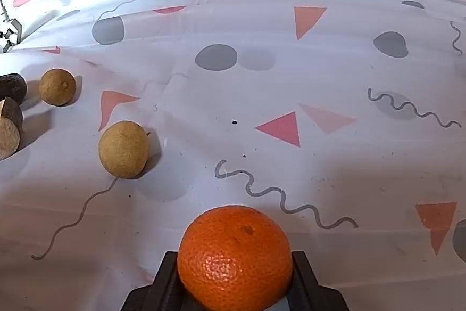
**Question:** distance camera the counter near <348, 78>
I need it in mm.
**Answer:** ~206 millimeters

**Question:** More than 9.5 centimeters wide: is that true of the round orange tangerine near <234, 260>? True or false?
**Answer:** false

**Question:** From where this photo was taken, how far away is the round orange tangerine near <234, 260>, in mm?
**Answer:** ~97 millimeters

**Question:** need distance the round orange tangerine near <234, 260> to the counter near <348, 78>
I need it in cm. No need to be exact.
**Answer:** ~16 centimeters

